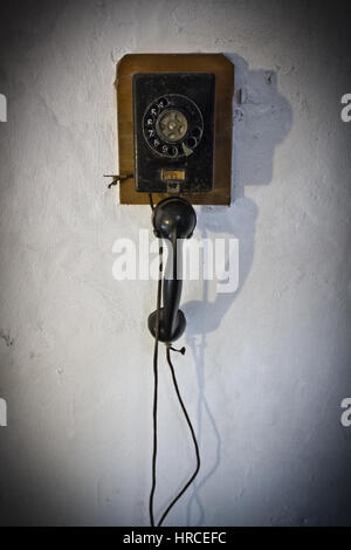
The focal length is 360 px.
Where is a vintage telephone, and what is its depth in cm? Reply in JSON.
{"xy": [174, 173], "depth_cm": 46.0}
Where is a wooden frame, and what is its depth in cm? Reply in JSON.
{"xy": [220, 119], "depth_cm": 49.9}
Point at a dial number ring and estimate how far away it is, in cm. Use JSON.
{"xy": [172, 125], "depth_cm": 45.1}
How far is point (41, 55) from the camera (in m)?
0.504
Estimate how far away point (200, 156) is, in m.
0.458
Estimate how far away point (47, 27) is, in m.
0.497
